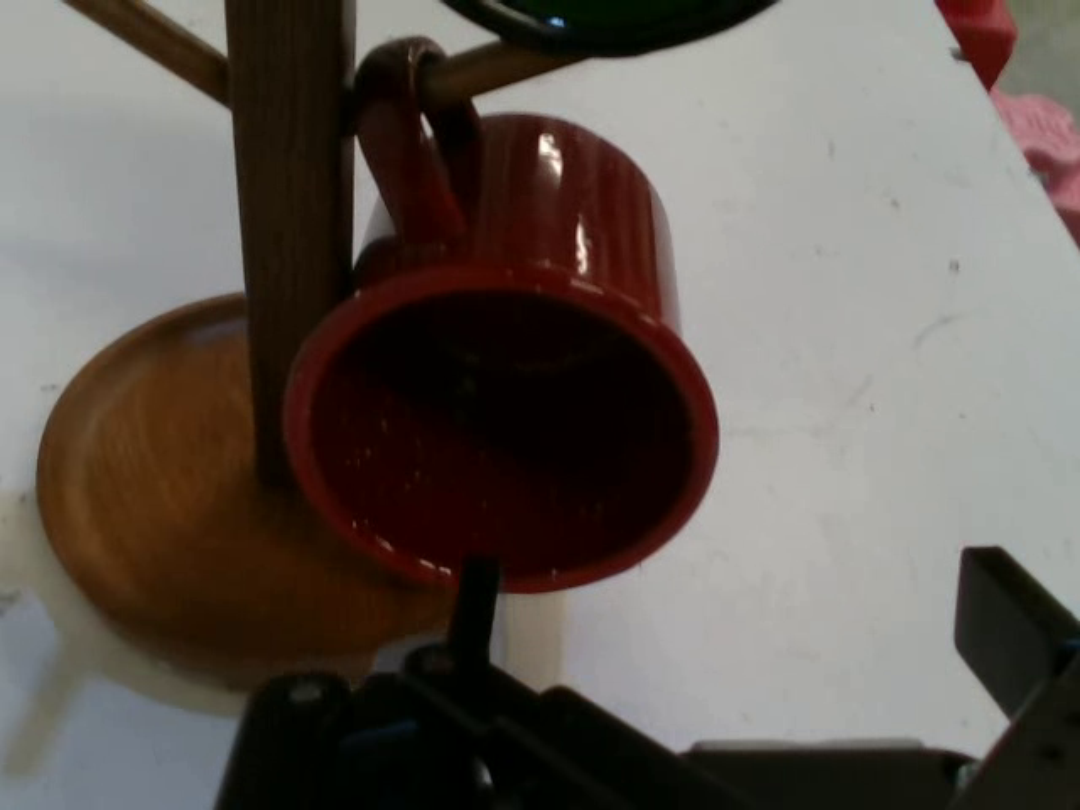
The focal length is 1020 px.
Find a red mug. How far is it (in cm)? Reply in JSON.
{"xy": [503, 400], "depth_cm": 30.5}
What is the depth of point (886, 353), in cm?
41.8
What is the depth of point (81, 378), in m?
0.324
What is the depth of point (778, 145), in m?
0.523
